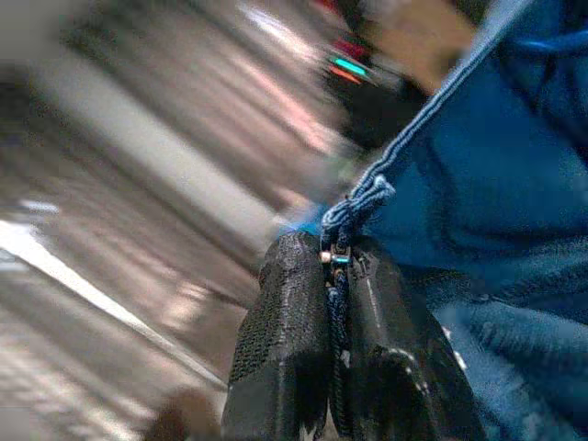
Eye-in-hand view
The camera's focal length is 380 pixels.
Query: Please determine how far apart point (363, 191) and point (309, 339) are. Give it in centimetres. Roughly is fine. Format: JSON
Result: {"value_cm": 4}
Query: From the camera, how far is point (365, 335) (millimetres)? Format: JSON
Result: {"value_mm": 63}
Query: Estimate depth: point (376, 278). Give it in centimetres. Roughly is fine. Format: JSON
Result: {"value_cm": 7}
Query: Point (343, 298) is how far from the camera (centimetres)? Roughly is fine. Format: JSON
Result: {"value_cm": 8}
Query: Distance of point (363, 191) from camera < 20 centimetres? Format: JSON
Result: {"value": true}
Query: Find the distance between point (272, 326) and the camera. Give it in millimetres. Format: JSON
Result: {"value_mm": 63}
